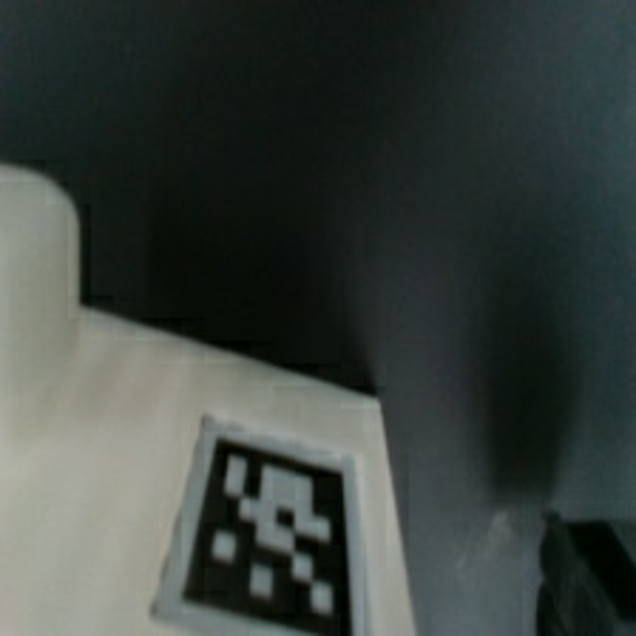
Prompt: Compare the depth of the black-and-white tag at (271, 532) and point (563, 398). Which is farther?
Response: Point (563, 398) is further.

Prompt: please estimate depth for the white panel at (100, 427)
(Unit: mm)
Response: The camera is 64 millimetres from the white panel at (100, 427).

Prompt: Camera distance of point (566, 285)? (Unit: mm)
Response: The camera is 80 millimetres from point (566, 285).

Prompt: Along the viewing direction, how far away is point (245, 26)? (Unit: mm)
Response: 72 millimetres or so.

Prompt: Let me know the depth of point (381, 305). (Unit: mm)
Response: Roughly 81 millimetres.

Prompt: How far off is point (114, 245) from whoever took this picture? (Unit: mm)
Response: Around 79 millimetres.

Prompt: the depth at point (506, 268)? (Unit: mm)
Response: It's about 80 millimetres away.

Prompt: From where this photo was taken, how far away is point (95, 103)? (Unit: mm)
Response: It's 74 millimetres away.

